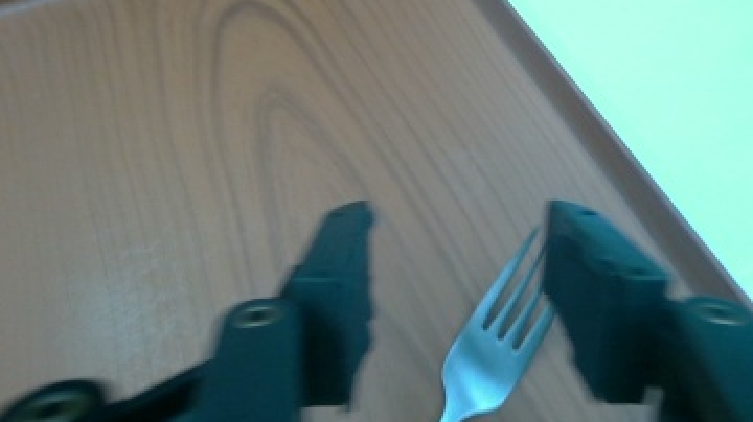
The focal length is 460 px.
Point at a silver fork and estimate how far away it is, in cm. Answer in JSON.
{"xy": [488, 360], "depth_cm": 15.3}
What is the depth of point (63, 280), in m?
0.168
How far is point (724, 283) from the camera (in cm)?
15.3
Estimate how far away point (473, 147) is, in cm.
19.2
